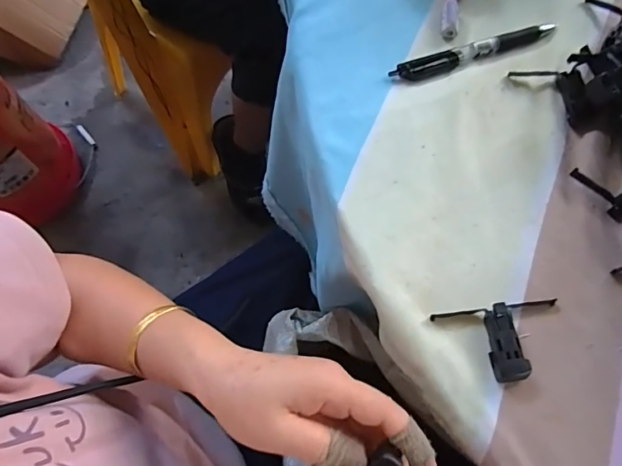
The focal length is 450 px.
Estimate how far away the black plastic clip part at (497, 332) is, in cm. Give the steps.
Edges: (429, 317), (554, 306)
Real span across the line of sight ≈ 8.0 cm
Apparent span = √((554 − 429)² + (317 − 306)²) = 125 px
Distance from the camera = focal length × real span ÷ apparent span = 450 × 8.0 ÷ 125 = 28.8 cm
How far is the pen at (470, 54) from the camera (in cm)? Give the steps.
Edges: (388, 76), (555, 28)
Real span across the line of sight ≈ 13.9 cm
Apparent span = √((555 − 388)² + (76 − 28)²) = 174 px
Distance from the camera = focal length × real span ÷ apparent span = 450 × 13.9 ÷ 174 = 35.9 cm
